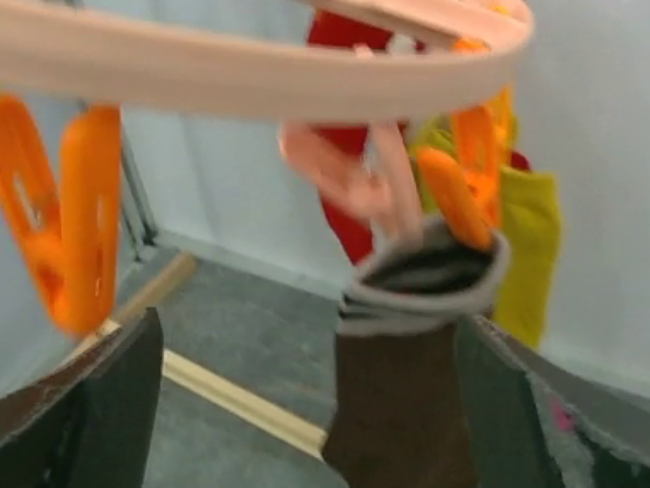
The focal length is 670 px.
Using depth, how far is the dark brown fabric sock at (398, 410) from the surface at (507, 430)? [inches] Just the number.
8.6
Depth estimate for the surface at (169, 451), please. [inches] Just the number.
23.9
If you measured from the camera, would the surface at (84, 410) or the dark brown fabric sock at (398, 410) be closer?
surface at (84, 410)
